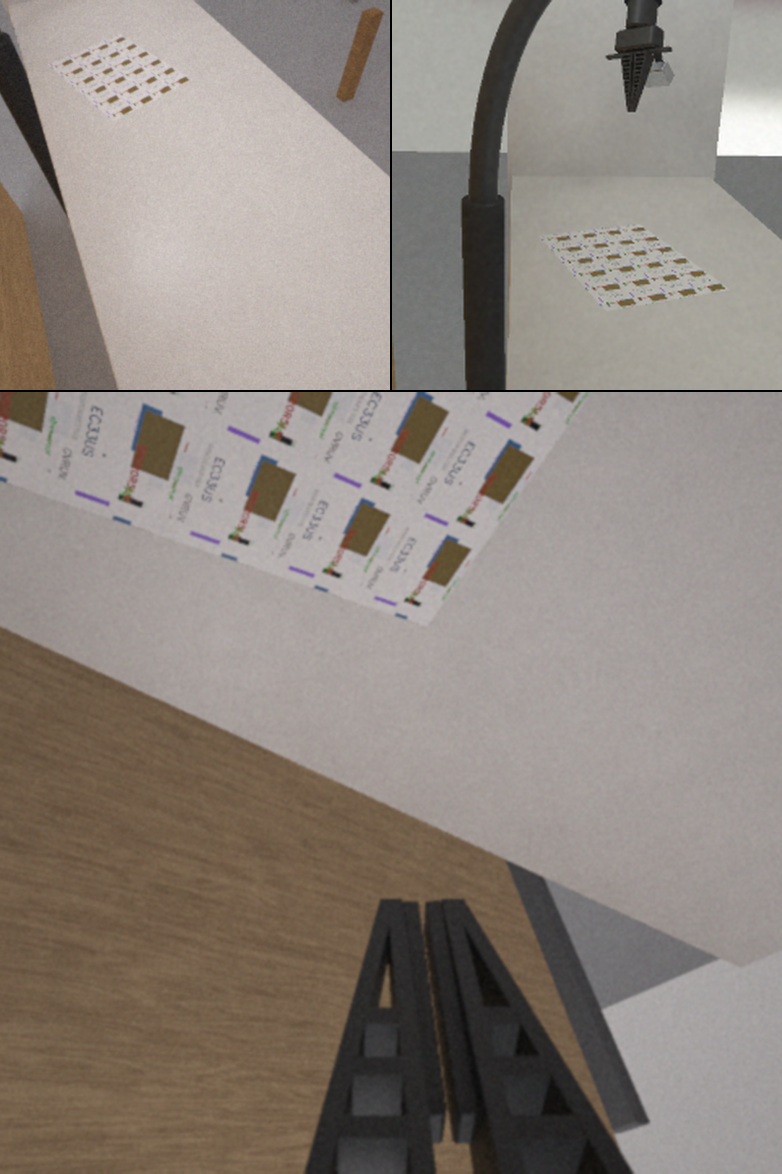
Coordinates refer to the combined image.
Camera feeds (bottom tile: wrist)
Question: am i right that the spot at (228, 598) is further from camera than the spot at (585, 987)
Answer: No

Question: depth of the spot at (315, 1124)
A rough figure will do.
Answer: 68 cm from the camera.

Question: Depth of the spot at (257, 916) minus depth of the spot at (328, 404)? A rough figure will do.
Answer: Close to 52 cm.

Question: is the spot at (580, 996) behind the spot at (772, 474) depth-wise
Answer: Yes

Question: I'm wondering how far the spot at (580, 996) is from the spot at (328, 404). A rough figure will do.
Answer: Roughly 166 cm.

